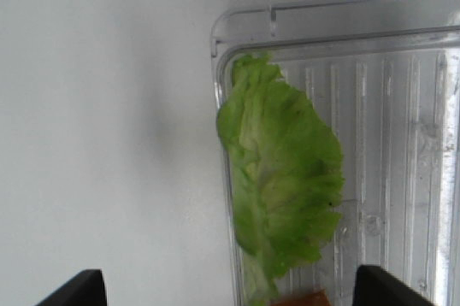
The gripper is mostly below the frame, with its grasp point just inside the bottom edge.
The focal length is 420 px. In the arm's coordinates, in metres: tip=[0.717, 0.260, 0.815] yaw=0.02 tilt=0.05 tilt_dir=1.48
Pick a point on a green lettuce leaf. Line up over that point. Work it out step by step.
Green lettuce leaf: pixel (277, 179)
Spot straight below the gripper: (224, 199)
Offset right in the image ~ 0.023 m
Offset up in the image ~ 0.014 m
Image right, in the arm's axes = (cos(yaw), sin(yaw)) = (cos(0.02), sin(0.02)) = (1.000, 0.020)
Image up, in the arm's axes = (-sin(yaw), cos(yaw)) = (-0.020, 1.000)
Move = offset right * image right + offset up * image up = 0.023 * (1.000, 0.020) + 0.014 * (-0.020, 1.000) = (0.023, 0.014) m
New position = tip + move = (0.717, 0.260) + (0.023, 0.014) = (0.740, 0.274) m
Length of the move = sqrt(0.023**2 + 0.014**2) = 0.027 m
Already lined up (within 0.02 m)? 0.027 >= 0.02, so no
